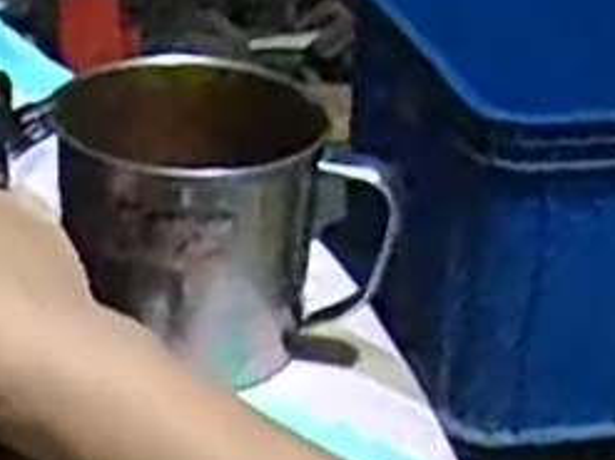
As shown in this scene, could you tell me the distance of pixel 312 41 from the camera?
2.82m

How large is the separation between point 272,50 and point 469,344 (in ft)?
4.51

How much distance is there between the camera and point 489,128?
1.29 metres

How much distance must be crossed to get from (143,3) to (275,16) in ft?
0.96

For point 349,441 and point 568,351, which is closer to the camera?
point 349,441

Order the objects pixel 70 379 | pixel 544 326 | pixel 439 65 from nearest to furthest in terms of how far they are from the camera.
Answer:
1. pixel 70 379
2. pixel 439 65
3. pixel 544 326

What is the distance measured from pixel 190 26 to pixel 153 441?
96.11 inches

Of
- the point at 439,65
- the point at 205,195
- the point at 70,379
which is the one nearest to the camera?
the point at 70,379

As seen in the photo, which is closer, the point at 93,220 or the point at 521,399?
the point at 93,220

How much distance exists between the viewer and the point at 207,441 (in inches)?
14.10

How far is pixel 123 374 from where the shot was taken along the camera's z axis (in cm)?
36.9

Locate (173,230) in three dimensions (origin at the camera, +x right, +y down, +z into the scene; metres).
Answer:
(-0.043, 0.000, 0.473)

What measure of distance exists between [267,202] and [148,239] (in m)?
0.05

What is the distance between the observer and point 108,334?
0.38m

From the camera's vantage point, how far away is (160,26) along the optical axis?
277.4 centimetres

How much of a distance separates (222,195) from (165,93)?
0.185 feet

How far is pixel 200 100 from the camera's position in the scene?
0.52m

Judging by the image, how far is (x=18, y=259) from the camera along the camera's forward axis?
0.40 m

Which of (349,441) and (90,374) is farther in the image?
(349,441)

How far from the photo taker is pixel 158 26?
2781mm

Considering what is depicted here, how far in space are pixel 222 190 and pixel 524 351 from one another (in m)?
1.14

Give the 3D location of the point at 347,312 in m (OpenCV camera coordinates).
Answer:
(0.015, 0.031, 0.561)

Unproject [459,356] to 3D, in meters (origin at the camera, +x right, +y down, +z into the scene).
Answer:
(0.165, 0.138, 1.638)
